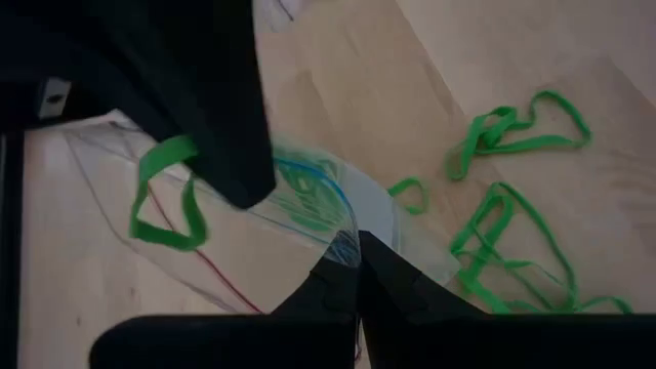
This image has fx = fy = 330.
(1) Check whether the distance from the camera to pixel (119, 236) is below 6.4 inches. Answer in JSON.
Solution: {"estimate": false}
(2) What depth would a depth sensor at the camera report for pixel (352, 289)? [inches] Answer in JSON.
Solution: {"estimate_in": 2.7}
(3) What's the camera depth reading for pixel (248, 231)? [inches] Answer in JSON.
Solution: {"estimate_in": 10.4}
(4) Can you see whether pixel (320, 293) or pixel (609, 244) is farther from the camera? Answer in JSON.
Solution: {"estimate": "pixel (609, 244)"}
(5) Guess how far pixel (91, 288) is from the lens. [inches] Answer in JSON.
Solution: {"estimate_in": 12.4}
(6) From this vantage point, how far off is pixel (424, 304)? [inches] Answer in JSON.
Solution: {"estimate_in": 2.4}
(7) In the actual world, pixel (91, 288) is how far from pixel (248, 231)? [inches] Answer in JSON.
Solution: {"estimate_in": 7.2}
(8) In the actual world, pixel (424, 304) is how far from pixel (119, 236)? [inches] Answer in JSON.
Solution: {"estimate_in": 13.4}
